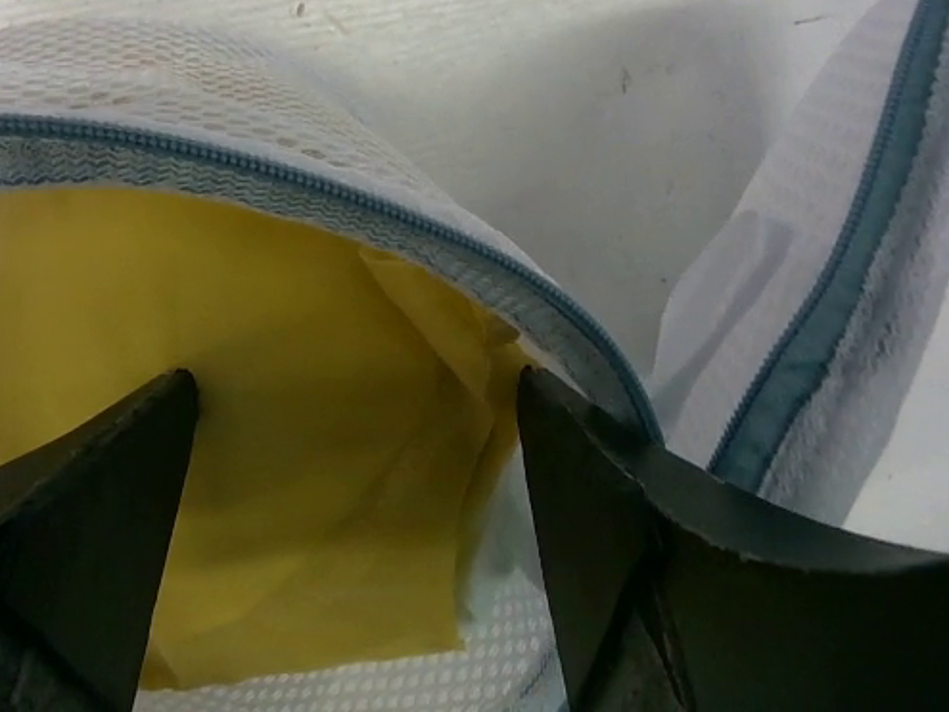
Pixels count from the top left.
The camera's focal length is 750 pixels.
Where does the zip seen at (760,425) sit, left or right, with respect to the gripper? Relative to the gripper, the zip seen at (760,425) is on the right.
The zip seen at (760,425) is how far from the camera, in centimetres? Round it. The distance between the camera and the zip seen at (760,425) comes out to 10 cm.
